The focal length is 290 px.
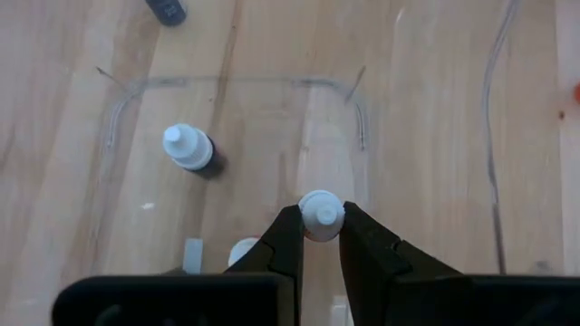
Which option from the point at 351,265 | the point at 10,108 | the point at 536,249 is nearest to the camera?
the point at 351,265

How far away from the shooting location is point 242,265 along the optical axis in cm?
6.1

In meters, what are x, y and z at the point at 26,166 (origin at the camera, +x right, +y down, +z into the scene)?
(-0.150, 0.001, 0.164)

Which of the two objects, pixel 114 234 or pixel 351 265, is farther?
pixel 114 234

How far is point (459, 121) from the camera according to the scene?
0.534 ft

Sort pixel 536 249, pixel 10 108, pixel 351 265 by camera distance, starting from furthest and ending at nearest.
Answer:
pixel 10 108 > pixel 536 249 > pixel 351 265

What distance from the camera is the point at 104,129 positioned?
6.58 inches

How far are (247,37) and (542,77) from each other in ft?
0.57

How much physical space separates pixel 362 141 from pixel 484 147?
67mm

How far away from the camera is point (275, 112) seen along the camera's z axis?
0.17 m

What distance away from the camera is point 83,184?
0.16m

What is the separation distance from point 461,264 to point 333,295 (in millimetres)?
67

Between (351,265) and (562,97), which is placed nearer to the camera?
(351,265)

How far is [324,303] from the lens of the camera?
146mm

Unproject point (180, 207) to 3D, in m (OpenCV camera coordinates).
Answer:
(-0.060, 0.023, 0.157)

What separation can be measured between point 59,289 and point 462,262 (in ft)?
0.68

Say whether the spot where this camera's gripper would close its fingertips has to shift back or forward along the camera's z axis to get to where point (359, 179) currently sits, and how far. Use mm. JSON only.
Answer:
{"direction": "forward", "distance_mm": 49}

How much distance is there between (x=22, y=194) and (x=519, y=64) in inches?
11.50

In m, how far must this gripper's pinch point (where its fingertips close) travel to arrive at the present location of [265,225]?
0.05

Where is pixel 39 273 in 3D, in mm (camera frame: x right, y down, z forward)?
(-132, 57, 152)

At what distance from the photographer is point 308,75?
0.17m

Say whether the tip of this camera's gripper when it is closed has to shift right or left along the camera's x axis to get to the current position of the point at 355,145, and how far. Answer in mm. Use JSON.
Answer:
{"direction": "right", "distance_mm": 25}

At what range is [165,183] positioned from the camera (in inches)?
6.30

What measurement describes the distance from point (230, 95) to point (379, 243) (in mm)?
127

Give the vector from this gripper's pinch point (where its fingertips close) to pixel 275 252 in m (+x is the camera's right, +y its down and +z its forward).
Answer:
(-0.014, 0.002, -0.042)

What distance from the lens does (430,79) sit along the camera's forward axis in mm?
168

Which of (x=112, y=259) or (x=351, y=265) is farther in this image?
(x=112, y=259)
